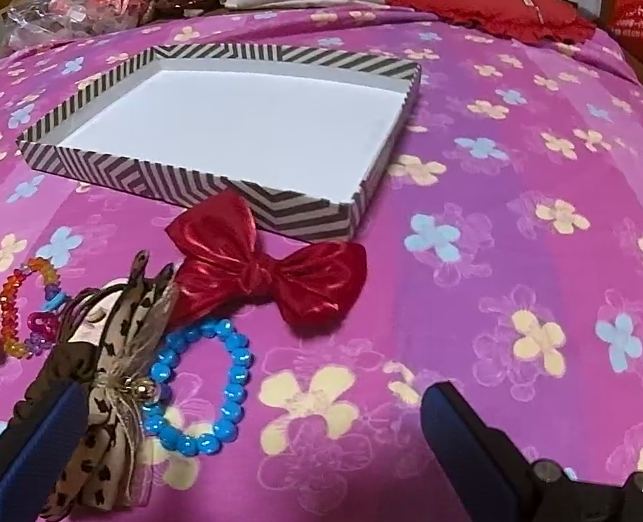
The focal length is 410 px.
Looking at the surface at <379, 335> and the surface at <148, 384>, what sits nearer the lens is the surface at <148, 384>.
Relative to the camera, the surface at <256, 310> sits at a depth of 0.21 meters.
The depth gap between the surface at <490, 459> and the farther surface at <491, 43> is 0.43 meters.
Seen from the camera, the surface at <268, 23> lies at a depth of 0.49 meters.
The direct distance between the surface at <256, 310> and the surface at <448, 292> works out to 0.10 meters.
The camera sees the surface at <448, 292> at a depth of 0.21 meters.
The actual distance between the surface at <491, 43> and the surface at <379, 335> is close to 0.53 meters.
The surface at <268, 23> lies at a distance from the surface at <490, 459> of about 0.56 meters.
